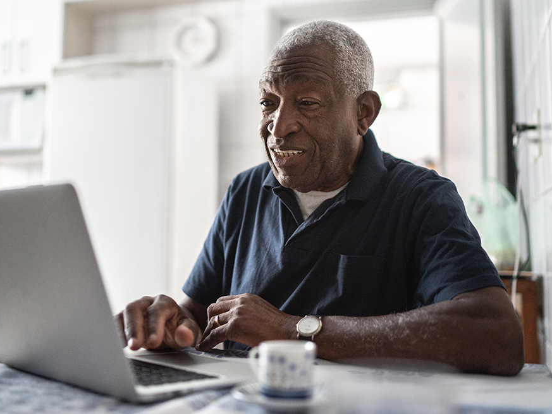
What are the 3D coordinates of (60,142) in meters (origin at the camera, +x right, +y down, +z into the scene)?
(-1.13, -0.34, 2.85)

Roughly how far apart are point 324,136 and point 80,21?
9.04ft

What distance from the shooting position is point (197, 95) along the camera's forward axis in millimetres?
2904

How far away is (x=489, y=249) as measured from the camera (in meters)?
1.96

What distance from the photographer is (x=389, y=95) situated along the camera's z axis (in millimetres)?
5563

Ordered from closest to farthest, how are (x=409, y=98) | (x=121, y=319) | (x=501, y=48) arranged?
(x=121, y=319), (x=501, y=48), (x=409, y=98)

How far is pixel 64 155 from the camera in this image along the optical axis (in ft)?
9.33

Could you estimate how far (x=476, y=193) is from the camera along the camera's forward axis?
96.9 inches

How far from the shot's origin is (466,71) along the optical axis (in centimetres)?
256

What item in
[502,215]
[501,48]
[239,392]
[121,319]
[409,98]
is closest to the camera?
[239,392]

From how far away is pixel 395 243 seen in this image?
1093 millimetres

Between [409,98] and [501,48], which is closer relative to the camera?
[501,48]

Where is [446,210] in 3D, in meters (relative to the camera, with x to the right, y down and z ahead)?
(0.31, 0.01, 1.03)

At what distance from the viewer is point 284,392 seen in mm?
563

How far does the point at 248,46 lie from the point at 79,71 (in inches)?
37.6

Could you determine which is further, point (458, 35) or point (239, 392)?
point (458, 35)

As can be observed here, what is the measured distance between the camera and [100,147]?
2.79 m

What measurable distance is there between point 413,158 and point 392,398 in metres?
5.25

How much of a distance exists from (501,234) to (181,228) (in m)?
1.48

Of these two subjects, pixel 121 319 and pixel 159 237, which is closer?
pixel 121 319

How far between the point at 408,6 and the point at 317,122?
6.85ft

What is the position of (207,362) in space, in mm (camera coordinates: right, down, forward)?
(-104, 236, 838)

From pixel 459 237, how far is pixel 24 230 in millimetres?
695
